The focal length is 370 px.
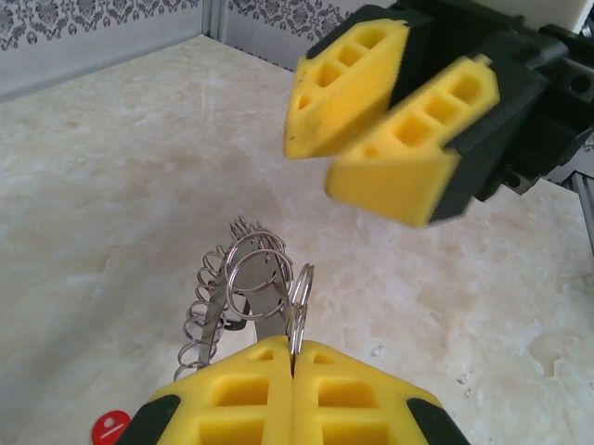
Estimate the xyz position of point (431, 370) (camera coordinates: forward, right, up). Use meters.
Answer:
(0.294, 0.114, -0.118)

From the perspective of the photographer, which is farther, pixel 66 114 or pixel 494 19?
pixel 66 114

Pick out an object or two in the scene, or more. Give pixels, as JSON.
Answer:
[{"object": "keyring", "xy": [243, 278]}]

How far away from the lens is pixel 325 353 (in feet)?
0.27

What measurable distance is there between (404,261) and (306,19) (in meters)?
0.52

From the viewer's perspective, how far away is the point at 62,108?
0.44 meters

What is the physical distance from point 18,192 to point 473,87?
0.38 metres

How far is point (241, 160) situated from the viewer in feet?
1.44

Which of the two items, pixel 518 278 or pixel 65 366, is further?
pixel 518 278

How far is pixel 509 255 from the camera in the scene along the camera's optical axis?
16.53 inches

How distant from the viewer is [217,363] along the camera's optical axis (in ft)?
0.25

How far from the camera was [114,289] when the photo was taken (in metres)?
0.29

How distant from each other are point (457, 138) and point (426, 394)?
0.07 meters

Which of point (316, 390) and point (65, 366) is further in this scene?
point (65, 366)

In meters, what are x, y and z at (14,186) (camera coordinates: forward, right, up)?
(0.337, -0.258, 0.036)

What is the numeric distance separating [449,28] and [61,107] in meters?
0.46

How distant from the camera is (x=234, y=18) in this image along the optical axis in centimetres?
73.1

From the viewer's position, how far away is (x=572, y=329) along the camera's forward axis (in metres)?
0.36
